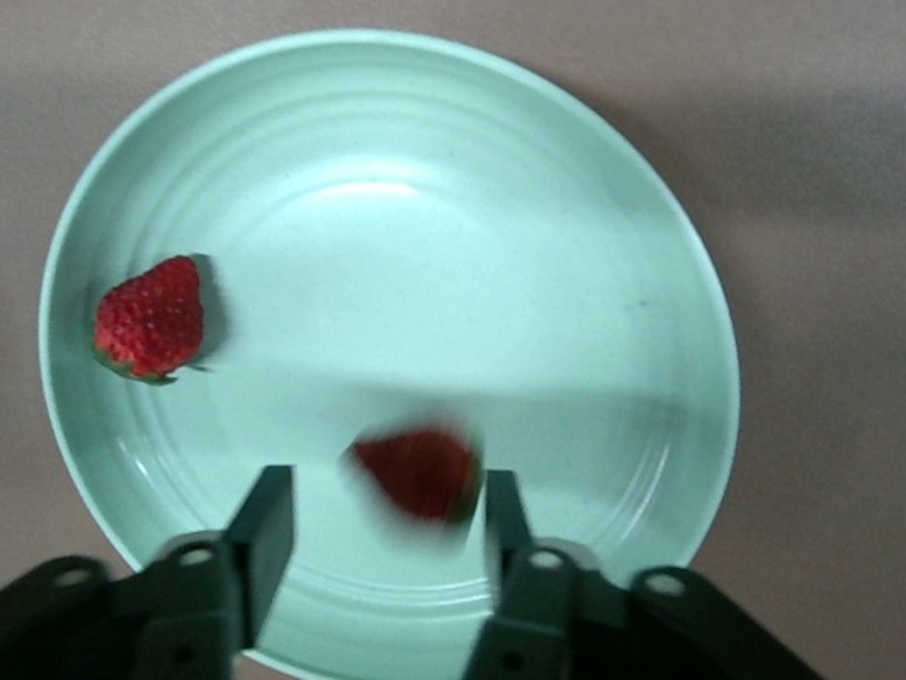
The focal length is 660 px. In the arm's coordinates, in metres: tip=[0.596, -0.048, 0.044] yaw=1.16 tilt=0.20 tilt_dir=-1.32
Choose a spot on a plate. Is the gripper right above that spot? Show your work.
Plate: pixel (420, 230)
Spot straight below the gripper: (405, 481)
Error right in the picture ≈ 0.002 m
Error up in the picture ≈ 0.068 m
Picture right, in the arm's axes = (cos(yaw), sin(yaw)) = (cos(1.16), sin(1.16)) = (0.399, 0.917)
Picture up, in the arm's axes = (-sin(yaw), cos(yaw)) = (-0.917, 0.399)
Move = error right · picture right + error up · picture up = 0.002 · (0.399, 0.917) + 0.068 · (-0.917, 0.399) = (-0.062, 0.029) m
New position = tip + move = (0.596, -0.048) + (-0.062, 0.029) = (0.534, -0.019) m
Distance to move = √((-0.062)² + 0.029²) = 0.068 m
Lined up (within 0.02 m)? 0.068 ≥ 0.02, so no
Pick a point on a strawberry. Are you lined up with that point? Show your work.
Strawberry: pixel (148, 322)
Spot straight below the gripper: (405, 481)
Error right in the picture ≈ -0.073 m
Error up in the picture ≈ 0.045 m
Picture right, in the arm's axes = (cos(yaw), sin(yaw)) = (cos(1.16), sin(1.16)) = (0.399, 0.917)
Picture up, in the arm's axes = (-sin(yaw), cos(yaw)) = (-0.917, 0.399)
Move = error right · picture right + error up · picture up = -0.073 · (0.399, 0.917) + 0.045 · (-0.917, 0.399) = (-0.070, -0.049) m
New position = tip + move = (0.596, -0.048) + (-0.070, -0.049) = (0.526, -0.097) m
Distance to move = √((-0.070)² + (-0.049)²) = 0.085 m
Lined up (within 0.02 m)? 0.085 ≥ 0.02, so no
